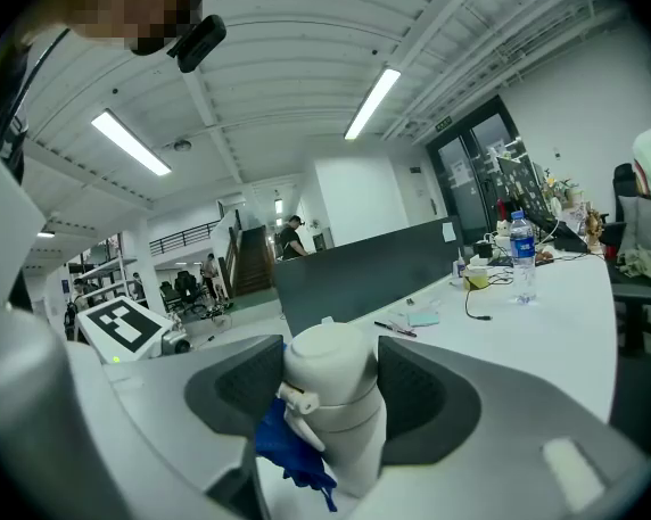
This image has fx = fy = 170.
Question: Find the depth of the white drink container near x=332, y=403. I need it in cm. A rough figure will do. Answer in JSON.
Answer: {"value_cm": 8}

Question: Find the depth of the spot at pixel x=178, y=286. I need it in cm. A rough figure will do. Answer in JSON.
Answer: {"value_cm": 436}

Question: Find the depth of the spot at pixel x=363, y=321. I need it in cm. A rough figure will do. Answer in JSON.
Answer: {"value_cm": 53}

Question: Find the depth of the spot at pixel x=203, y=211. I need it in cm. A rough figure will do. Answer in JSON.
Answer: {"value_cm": 660}

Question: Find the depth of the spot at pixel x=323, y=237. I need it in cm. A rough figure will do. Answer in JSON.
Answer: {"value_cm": 266}

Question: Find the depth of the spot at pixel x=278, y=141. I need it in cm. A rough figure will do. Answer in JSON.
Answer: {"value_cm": 237}

